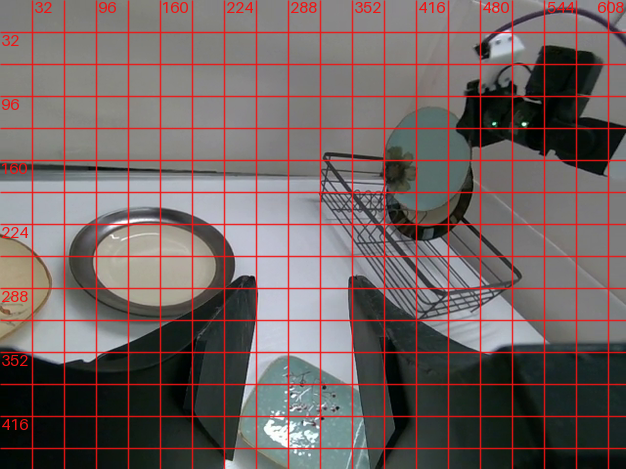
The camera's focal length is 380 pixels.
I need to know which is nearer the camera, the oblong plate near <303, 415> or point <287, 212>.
The oblong plate near <303, 415>.
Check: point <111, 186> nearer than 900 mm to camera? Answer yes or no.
Yes.
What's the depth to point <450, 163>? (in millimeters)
700 mm.
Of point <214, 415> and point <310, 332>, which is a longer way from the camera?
Point <310, 332>.
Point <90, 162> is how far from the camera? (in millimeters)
692 mm.
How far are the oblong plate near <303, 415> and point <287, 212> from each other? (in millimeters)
434 mm.
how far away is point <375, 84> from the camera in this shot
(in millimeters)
916 mm.
